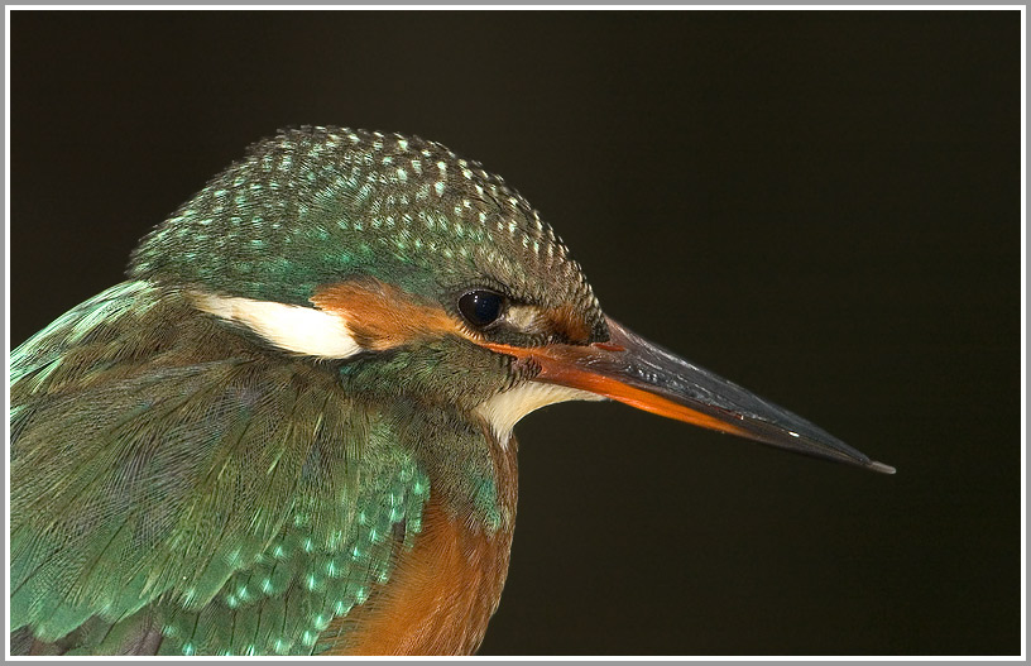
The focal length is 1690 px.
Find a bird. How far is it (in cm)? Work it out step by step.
Position in the image: (319, 411)
Endpoints: (15, 531), (596, 303)
Apparent size = √((596 - 15)² + (531 - 303)²) = 624 px
Physical size ≈ 6.9 cm
Depth = focal length · physical size / apparent size = 1690 · 6.9 / 624 = 18.7 cm
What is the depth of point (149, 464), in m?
0.179
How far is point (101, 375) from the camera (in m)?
0.187
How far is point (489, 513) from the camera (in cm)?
20.0
